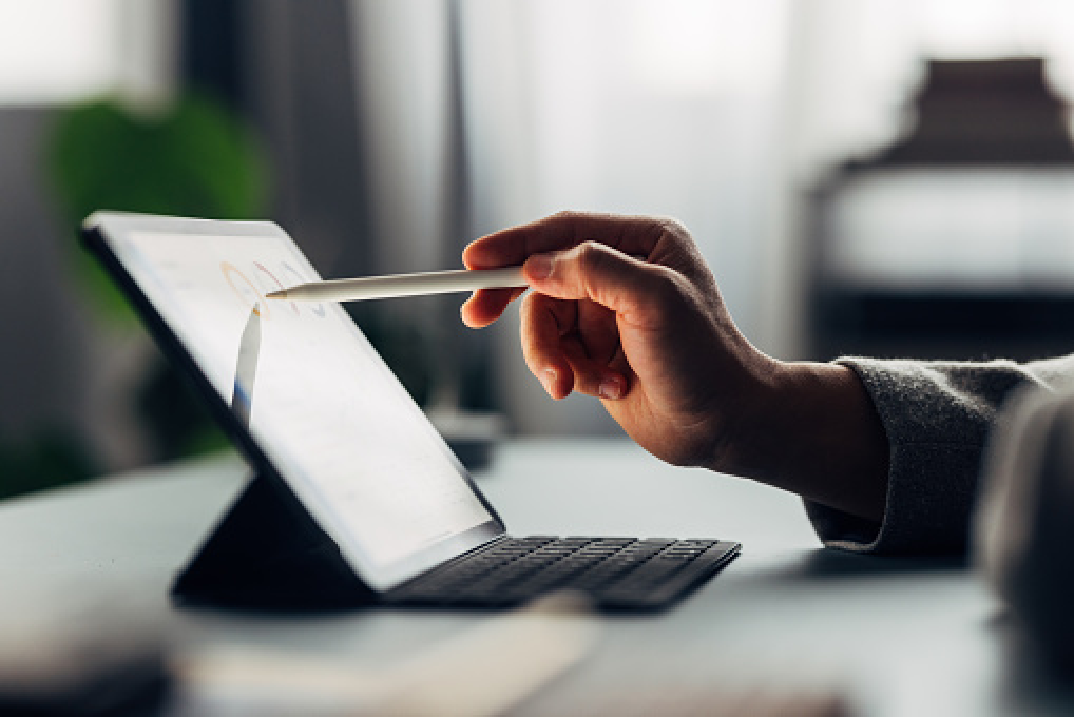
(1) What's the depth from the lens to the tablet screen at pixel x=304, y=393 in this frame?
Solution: about 85 cm
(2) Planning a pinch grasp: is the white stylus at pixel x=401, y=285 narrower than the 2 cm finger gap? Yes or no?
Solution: yes
